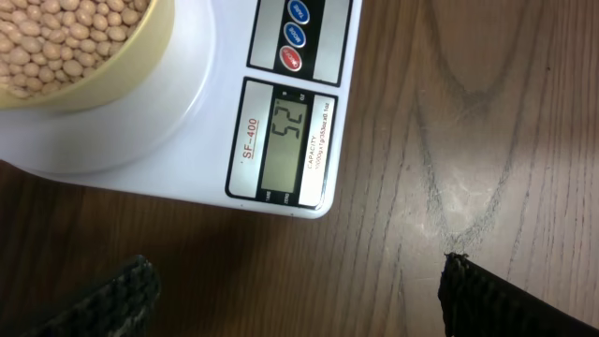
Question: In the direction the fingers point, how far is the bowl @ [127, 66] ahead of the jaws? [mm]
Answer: roughly 53 millimeters

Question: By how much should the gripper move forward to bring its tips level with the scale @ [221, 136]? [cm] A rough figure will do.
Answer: roughly 9 centimeters

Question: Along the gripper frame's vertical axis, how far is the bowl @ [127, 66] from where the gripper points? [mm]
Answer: up 56 millimeters

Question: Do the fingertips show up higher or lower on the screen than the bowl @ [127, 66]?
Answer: lower

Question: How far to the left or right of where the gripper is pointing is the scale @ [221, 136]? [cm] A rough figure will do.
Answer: left 4 centimeters

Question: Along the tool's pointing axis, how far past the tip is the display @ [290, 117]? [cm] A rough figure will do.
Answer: roughly 10 centimeters

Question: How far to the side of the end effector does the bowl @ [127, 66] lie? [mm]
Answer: left 67 millimeters

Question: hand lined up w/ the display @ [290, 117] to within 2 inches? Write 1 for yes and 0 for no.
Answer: 1

